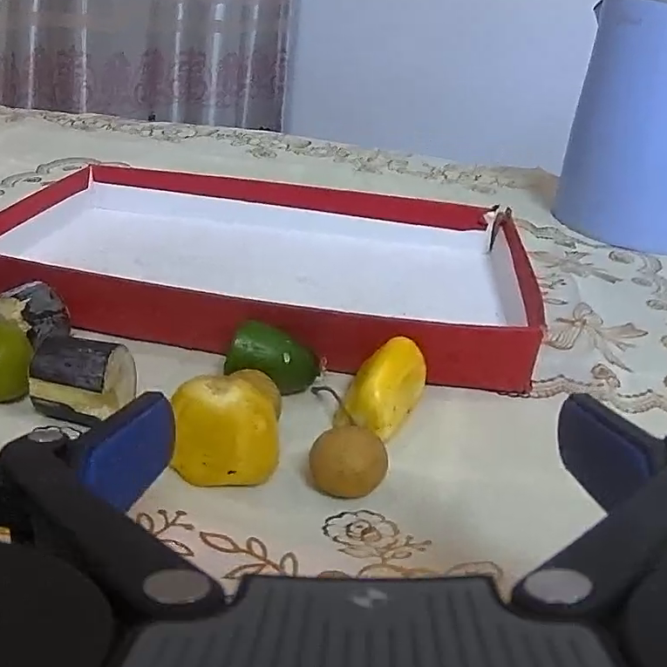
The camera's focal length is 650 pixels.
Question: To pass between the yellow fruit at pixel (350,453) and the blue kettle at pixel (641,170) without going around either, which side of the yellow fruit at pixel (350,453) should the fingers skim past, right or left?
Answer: Right

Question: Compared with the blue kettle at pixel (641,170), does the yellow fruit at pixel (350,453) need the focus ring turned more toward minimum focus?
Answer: Yes

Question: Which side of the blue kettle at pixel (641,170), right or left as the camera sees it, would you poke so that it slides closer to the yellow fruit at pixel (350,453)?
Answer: Right

